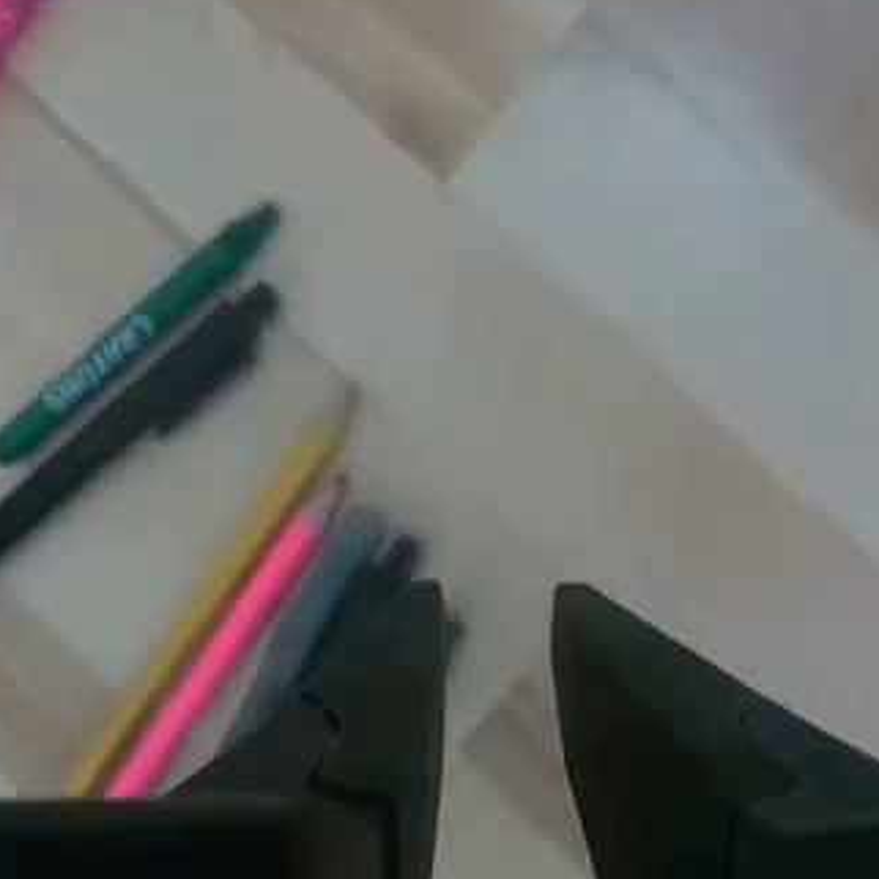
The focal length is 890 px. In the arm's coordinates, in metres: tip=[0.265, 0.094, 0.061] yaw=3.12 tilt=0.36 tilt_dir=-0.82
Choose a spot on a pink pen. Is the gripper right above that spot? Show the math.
Pink pen: pixel (223, 661)
Spot straight below the gripper: (562, 520)
Gap right in the image ≈ -0.073 m
Gap up in the image ≈ -0.035 m
Image right, in the arm's axes = (cos(yaw), sin(yaw)) = (cos(3.12), sin(3.12)) = (-1.000, 0.022)
Image up, in the arm's axes = (-sin(yaw), cos(yaw)) = (-0.022, -1.000)
Move = gap right · image right + gap up · image up = -0.073 · (-1.000, 0.022) + (-0.035) · (-0.022, -1.000) = (0.074, 0.033) m
New position = tip + move = (0.265, 0.094) + (0.074, 0.033) = (0.339, 0.127) m
Distance to move = √(0.074² + 0.033²) = 0.081 m
Lined up (within 0.02 m)? 0.081 ≥ 0.02, so no
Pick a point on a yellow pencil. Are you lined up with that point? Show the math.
Yellow pencil: pixel (223, 581)
Spot straight below the gripper: (562, 520)
Gap right in the image ≈ -0.074 m
Gap up in the image ≈ -0.017 m
Image right, in the arm's axes = (cos(yaw), sin(yaw)) = (cos(3.12), sin(3.12)) = (-1.000, 0.022)
Image up, in the arm's axes = (-sin(yaw), cos(yaw)) = (-0.022, -1.000)
Move = gap right · image right + gap up · image up = -0.074 · (-1.000, 0.022) + (-0.017) · (-0.022, -1.000) = (0.074, 0.015) m
New position = tip + move = (0.265, 0.094) + (0.074, 0.015) = (0.339, 0.109) m
Distance to move = √(0.074² + 0.015²) = 0.076 m
Lined up (within 0.02 m)? 0.076 ≥ 0.02, so no
